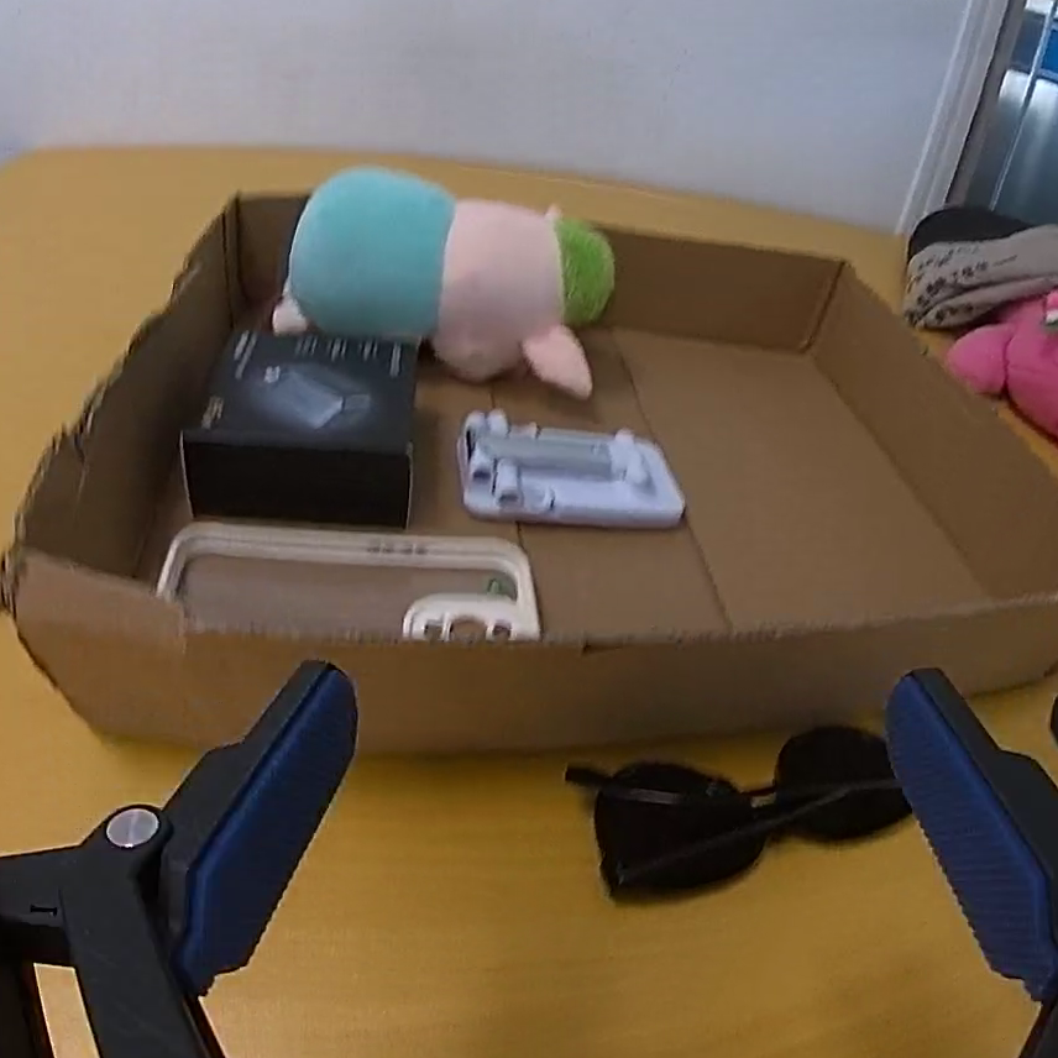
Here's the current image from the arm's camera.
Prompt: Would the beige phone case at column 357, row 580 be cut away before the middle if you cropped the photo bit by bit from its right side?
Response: no

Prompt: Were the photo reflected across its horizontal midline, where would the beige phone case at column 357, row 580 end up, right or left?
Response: left

